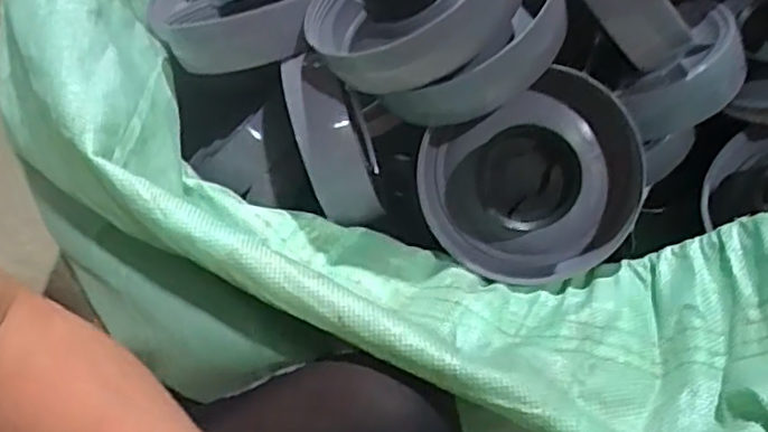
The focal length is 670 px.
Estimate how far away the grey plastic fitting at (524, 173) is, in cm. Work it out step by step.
Opposite edges: (416, 174), (644, 174)
Physical size ≈ 17.2 cm
Size in pixels = 644 − 416 = 228 px
Depth = focal length × physical size / size in pixels = 670 × 17.2 / 228 = 50.5 cm
